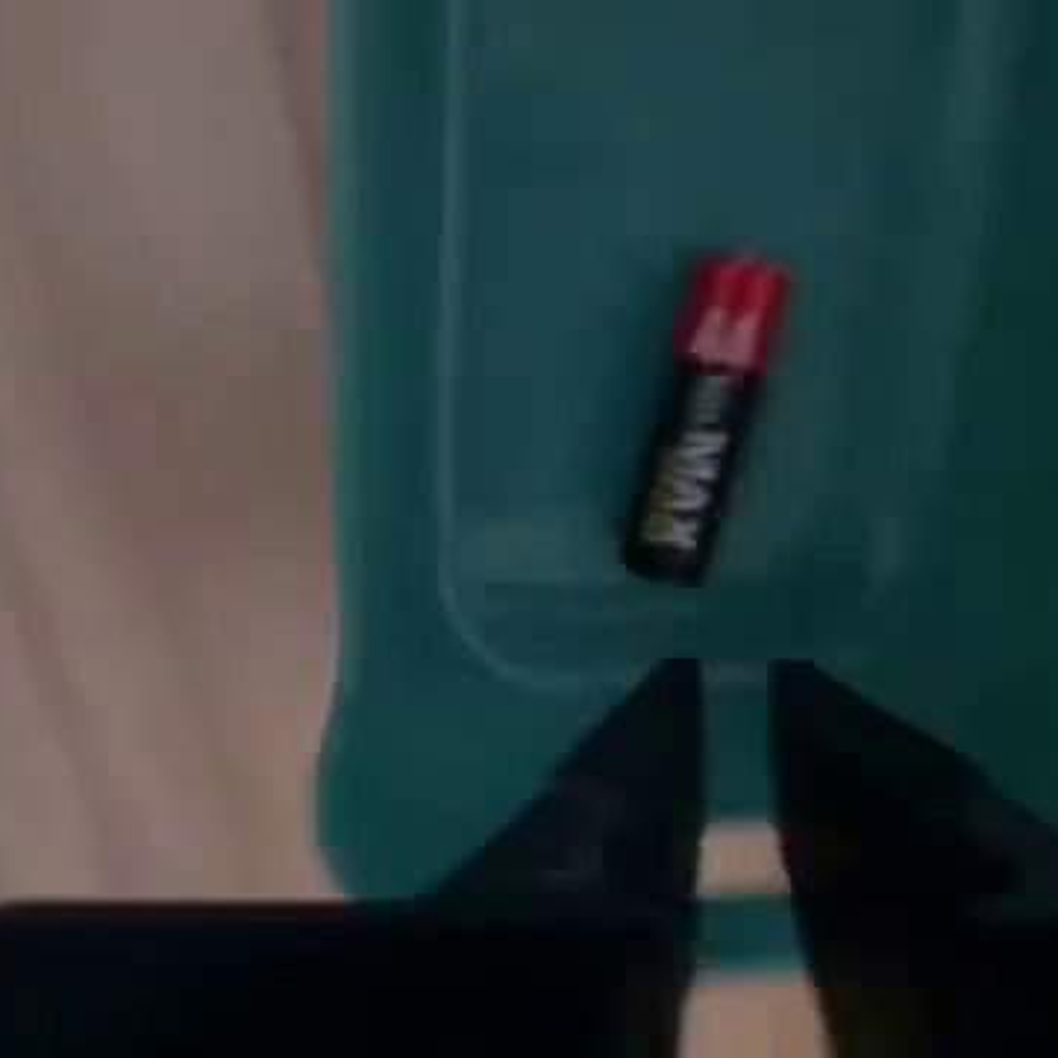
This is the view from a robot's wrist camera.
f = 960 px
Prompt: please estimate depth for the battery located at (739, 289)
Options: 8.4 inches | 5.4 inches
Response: 5.4 inches

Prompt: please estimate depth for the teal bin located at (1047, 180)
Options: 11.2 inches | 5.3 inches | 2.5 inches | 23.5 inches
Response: 5.3 inches

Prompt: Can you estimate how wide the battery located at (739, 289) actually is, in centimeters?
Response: 1.4 centimeters.

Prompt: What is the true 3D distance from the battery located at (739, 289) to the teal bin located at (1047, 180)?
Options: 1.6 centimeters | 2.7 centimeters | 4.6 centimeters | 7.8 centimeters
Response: 4.6 centimeters

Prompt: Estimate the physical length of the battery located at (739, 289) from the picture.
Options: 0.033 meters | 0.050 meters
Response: 0.050 meters

